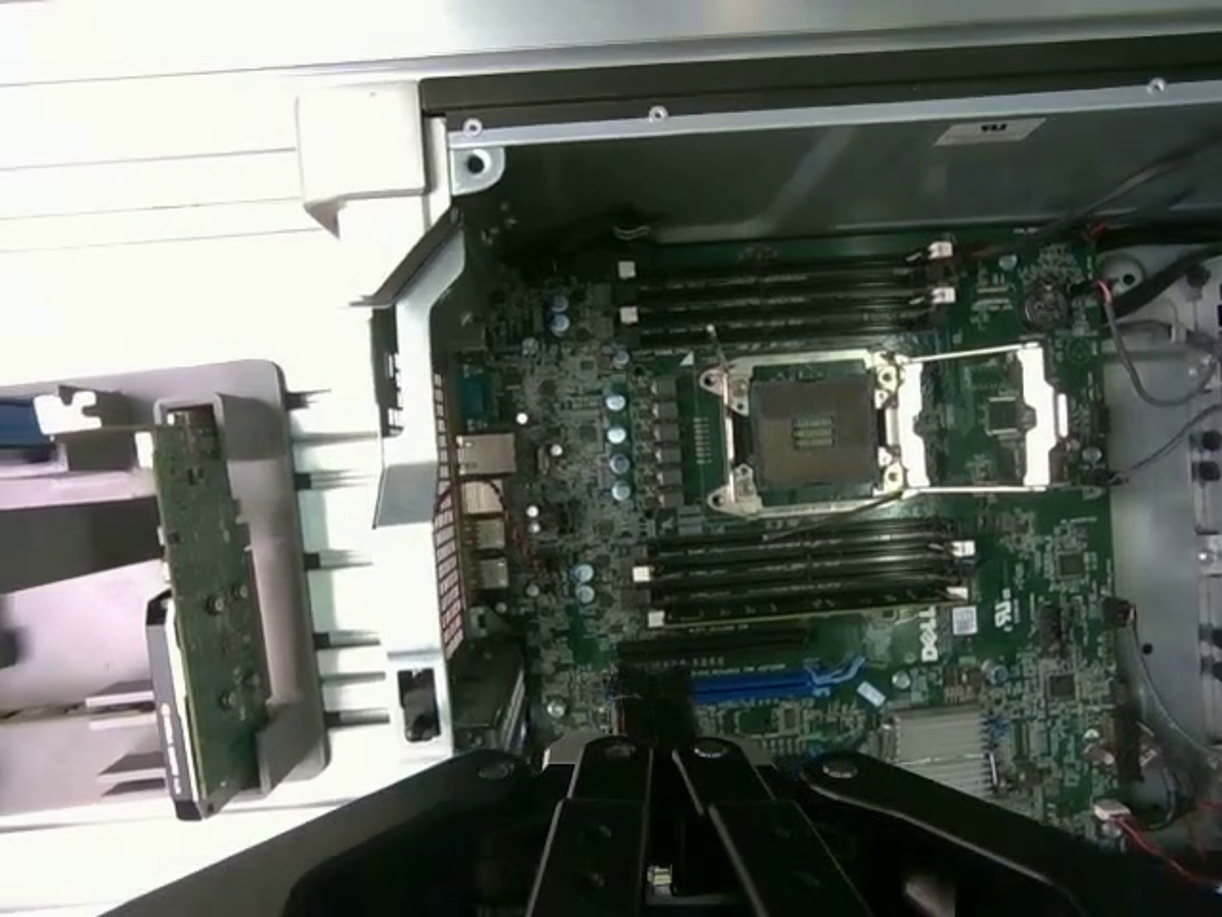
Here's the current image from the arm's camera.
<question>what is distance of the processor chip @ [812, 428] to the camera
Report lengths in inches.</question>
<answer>13.9</answer>
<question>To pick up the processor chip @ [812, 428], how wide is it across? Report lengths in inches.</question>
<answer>2.3</answer>
